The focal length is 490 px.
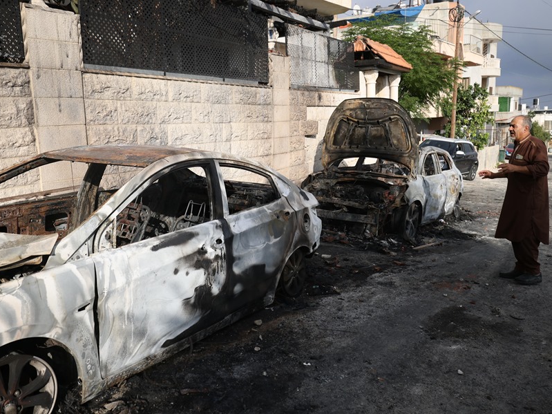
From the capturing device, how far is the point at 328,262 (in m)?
7.16

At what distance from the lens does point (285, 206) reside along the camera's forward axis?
5078 mm

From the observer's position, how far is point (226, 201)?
431cm

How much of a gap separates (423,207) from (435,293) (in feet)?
10.6

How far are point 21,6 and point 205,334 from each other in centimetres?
501

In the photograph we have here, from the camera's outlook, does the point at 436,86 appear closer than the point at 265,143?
No

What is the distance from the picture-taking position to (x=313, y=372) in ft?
13.2

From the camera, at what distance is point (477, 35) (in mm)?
48120

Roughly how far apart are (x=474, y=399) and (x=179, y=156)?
2997mm

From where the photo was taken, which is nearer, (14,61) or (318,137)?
(14,61)

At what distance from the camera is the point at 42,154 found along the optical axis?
4.23 meters

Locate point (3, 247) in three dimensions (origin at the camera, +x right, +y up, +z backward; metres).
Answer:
(-2.03, -0.30, -3.64)

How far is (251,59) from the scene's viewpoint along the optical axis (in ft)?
34.2

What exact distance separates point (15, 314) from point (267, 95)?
8.79 meters

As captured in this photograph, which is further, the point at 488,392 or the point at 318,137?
the point at 318,137

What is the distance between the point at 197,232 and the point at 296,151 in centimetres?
841

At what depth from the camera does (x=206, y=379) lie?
3866 millimetres

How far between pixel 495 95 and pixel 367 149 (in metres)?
49.2

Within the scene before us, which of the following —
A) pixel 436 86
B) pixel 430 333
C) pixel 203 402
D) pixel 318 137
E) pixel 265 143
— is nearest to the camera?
pixel 203 402

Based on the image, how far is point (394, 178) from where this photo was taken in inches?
329

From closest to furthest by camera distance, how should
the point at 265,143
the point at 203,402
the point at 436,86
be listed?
the point at 203,402
the point at 265,143
the point at 436,86

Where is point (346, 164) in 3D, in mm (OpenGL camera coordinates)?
(2079, 1264, -14380)

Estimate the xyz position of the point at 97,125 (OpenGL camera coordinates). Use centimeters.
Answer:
(-268, 122, -732)
